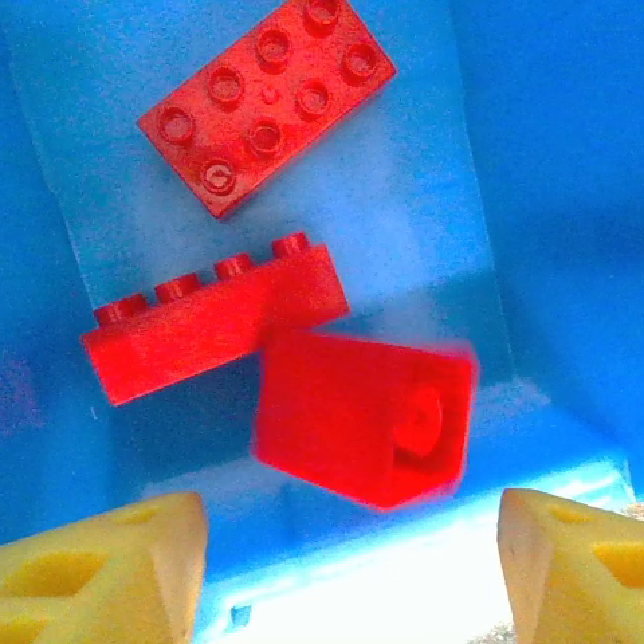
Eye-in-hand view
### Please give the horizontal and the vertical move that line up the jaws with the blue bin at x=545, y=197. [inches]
right: 2.0, then up: 1.7

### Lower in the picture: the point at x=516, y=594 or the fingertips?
the point at x=516, y=594

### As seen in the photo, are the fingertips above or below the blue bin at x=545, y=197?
below

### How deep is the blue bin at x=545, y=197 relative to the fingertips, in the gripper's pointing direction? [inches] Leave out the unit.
2.7

